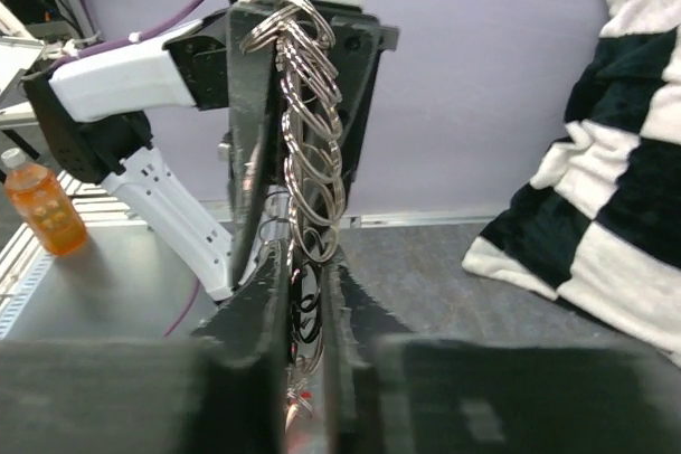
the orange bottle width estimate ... 3.0 inches.
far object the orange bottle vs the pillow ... The orange bottle.
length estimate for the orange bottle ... 8.0 inches.
